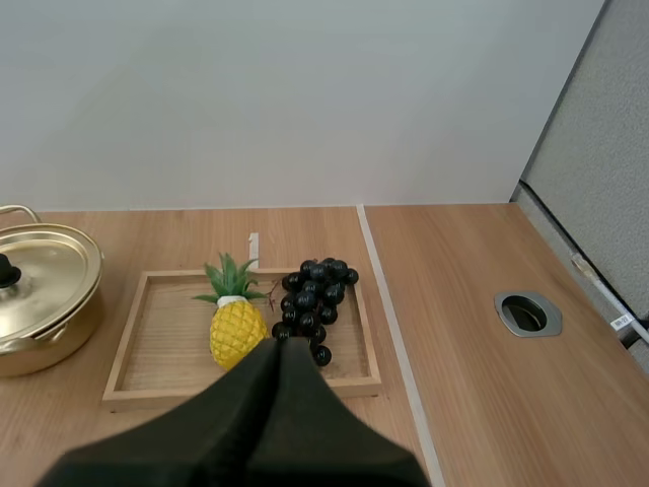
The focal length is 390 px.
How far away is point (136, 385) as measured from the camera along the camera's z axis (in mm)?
381

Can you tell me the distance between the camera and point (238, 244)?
0.54 meters

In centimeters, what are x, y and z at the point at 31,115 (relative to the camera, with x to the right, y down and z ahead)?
(-35.4, -15.9, 46.6)

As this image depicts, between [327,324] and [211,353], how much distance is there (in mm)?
125

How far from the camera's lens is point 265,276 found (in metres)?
0.48

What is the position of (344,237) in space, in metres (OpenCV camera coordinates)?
(0.025, -0.014, 0.567)

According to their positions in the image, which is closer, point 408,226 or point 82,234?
point 82,234

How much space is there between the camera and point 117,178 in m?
0.54

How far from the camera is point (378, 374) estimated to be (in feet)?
1.28

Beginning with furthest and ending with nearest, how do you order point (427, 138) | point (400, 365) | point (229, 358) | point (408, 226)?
point (408, 226)
point (427, 138)
point (400, 365)
point (229, 358)

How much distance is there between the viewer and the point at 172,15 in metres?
0.41

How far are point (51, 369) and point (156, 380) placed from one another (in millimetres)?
112

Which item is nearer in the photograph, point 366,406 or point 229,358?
point 229,358

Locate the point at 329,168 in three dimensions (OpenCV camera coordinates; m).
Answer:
(0.003, -0.114, 0.571)

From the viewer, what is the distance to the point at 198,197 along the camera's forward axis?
57.9 centimetres

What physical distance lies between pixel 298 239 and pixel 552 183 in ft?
1.25

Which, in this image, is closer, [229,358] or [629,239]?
[229,358]

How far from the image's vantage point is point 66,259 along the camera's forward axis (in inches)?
16.20

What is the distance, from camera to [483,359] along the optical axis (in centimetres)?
43.6

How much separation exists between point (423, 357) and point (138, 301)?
0.32 meters

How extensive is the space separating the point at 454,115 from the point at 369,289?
26.6 centimetres

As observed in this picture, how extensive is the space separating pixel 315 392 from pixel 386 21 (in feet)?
1.52

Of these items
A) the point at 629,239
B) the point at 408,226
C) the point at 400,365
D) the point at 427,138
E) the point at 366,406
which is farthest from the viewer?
the point at 408,226
